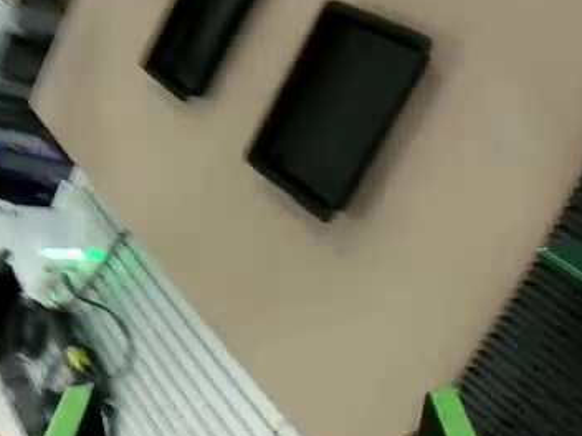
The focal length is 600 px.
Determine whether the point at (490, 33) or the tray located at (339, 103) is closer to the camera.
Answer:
the point at (490, 33)
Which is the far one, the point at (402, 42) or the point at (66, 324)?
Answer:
the point at (66, 324)
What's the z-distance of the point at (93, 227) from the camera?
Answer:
about 1.077 m
